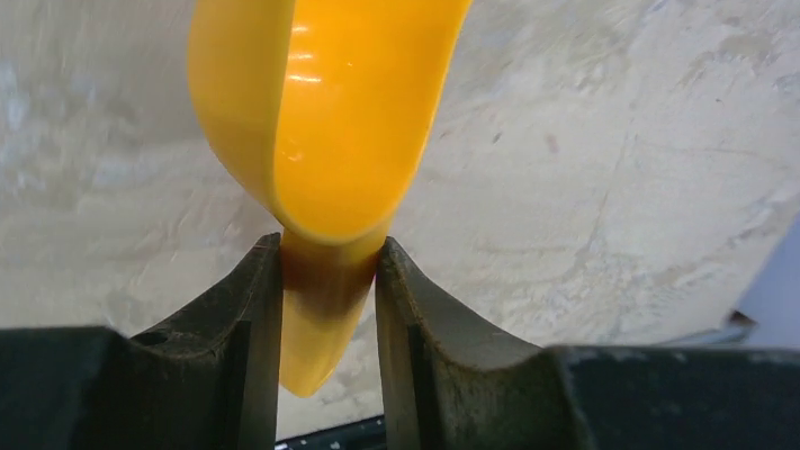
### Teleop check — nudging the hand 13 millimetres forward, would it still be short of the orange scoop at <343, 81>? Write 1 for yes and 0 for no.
1

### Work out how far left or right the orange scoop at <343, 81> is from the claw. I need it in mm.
right by 4 millimetres

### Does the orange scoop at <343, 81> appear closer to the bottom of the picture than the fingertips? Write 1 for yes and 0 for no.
0

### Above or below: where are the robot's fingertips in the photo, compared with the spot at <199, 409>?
above

